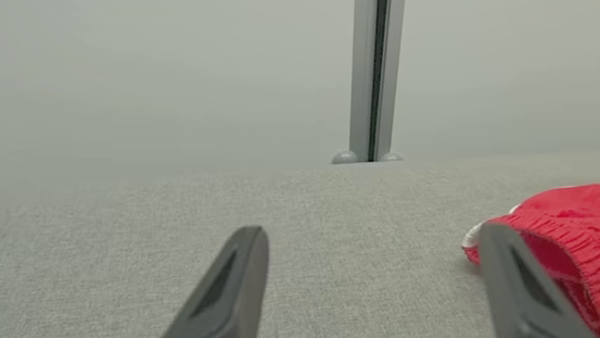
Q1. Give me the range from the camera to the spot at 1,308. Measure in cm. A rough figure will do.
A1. The camera is 29 cm from the spot at 1,308.

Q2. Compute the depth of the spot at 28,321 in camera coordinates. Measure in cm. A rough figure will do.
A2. Estimated at 28 cm.

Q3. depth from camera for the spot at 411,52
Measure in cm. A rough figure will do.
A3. Maybe 73 cm.

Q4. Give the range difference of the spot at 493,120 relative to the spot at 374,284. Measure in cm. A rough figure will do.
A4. The spot at 493,120 is farther by 49 cm.

